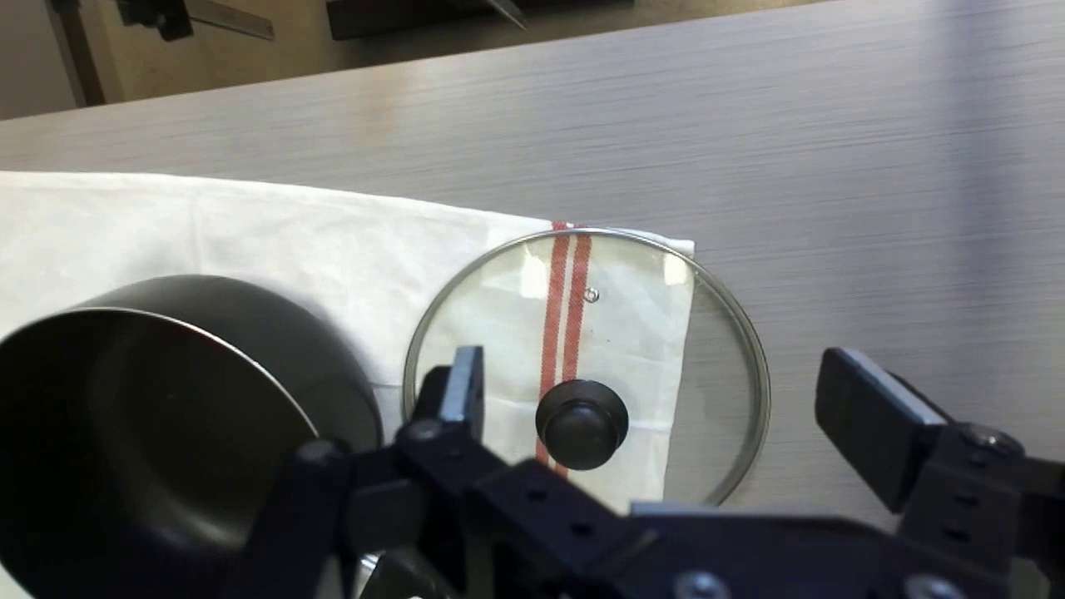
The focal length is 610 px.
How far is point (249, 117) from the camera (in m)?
0.395
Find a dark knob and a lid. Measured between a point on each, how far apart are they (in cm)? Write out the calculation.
Dark knob: pixel (582, 414), depth ≈ 36.9 cm
Lid: pixel (626, 375), depth ≈ 41.6 cm
Difference across the image ≈ 3.8 cm
Depth difference = 41.6 − 36.9 = 4.7 cm
Total distance = √(difference across the image² + depth difference²) = √(3.8² + 4.7²) = 6.0 cm
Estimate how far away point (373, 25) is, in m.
1.093
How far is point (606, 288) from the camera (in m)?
0.399
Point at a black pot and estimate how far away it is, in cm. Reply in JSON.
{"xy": [168, 383], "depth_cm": 46.0}
